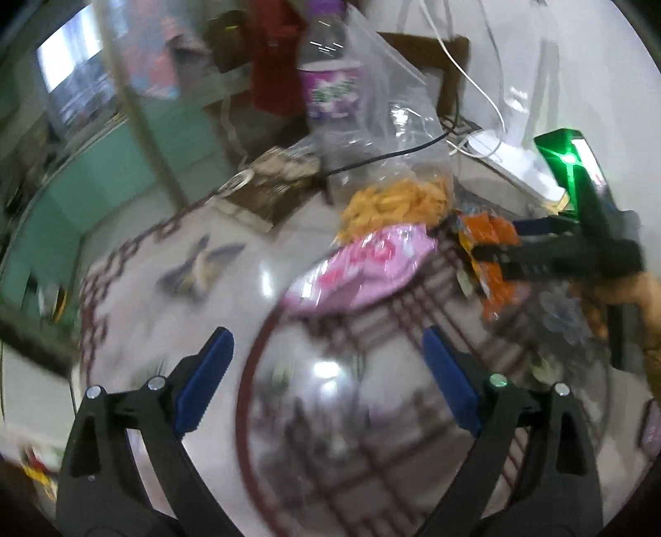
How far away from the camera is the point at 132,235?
1.51 m

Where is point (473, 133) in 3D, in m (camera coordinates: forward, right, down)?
(0.437, 0.312, -0.273)

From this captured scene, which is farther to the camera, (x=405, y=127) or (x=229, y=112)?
(x=229, y=112)

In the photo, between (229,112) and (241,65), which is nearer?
(241,65)

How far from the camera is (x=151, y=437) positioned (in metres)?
0.04

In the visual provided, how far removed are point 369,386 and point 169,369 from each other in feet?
0.68

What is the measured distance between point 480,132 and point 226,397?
0.60 metres

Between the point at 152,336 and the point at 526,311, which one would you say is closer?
the point at 526,311

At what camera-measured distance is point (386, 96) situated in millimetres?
246

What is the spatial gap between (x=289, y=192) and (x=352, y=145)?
111 mm

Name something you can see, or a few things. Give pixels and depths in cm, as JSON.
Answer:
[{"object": "glossy patterned table", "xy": [165, 256], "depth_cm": 31.1}, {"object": "purple-labelled bottle", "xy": [335, 91], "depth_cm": 20.0}, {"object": "pink wrapper", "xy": [364, 264], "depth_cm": 22.9}, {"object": "orange wrapper", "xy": [492, 289], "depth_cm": 21.0}]

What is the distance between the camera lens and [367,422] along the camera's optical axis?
0.586 ft

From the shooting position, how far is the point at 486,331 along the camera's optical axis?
0.21 m

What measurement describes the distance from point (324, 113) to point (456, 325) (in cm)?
24.2

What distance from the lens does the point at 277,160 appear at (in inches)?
13.90

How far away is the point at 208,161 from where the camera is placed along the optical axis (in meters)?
0.83

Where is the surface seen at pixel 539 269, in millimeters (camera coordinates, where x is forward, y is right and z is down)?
(140, 156, 8)

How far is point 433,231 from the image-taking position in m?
0.29
